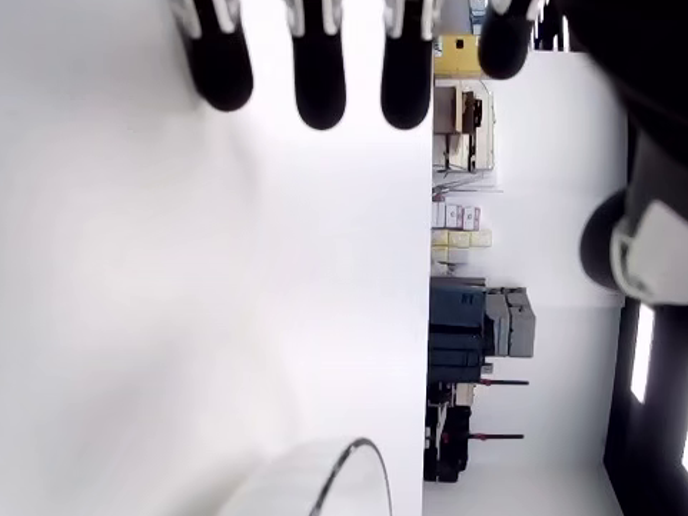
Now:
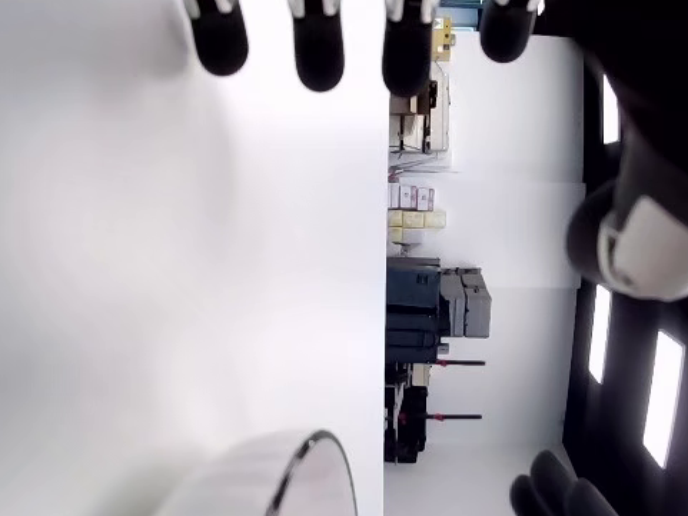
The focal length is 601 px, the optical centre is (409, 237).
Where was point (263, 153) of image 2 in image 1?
[311, 195]
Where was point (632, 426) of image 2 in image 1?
[672, 445]
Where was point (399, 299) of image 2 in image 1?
[444, 318]
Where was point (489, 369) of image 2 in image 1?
[533, 389]
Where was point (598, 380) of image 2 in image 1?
[640, 400]
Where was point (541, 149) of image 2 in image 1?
[585, 168]
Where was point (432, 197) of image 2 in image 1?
[478, 217]
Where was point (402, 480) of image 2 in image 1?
[443, 499]
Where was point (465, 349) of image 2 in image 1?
[509, 369]
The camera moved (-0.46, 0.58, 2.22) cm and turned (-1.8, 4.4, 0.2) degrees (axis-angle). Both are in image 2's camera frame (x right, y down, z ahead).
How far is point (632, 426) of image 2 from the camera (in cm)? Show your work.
In image 1: (672, 445)
Lens distortion: too large to triangulate
Depth by eye ≈ 339.2 cm
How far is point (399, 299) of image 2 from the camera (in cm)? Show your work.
In image 1: (444, 318)
Lens distortion: small
Corrected for the turn = (444, 318) rotated by (1.8, -4.4, -0.2) degrees = (398, 299)
Disparity in x = 398 - 399 = -1 px, too small to triangulate
Depth by eye ≈ 349.0 cm
